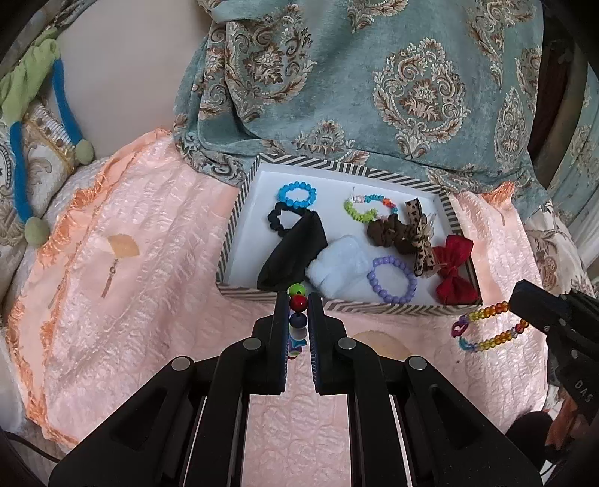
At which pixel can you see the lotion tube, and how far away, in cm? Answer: I can't spot any lotion tube.
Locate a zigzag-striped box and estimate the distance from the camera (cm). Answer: column 240, row 210, 28.8 centimeters
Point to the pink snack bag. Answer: I can't spot any pink snack bag.
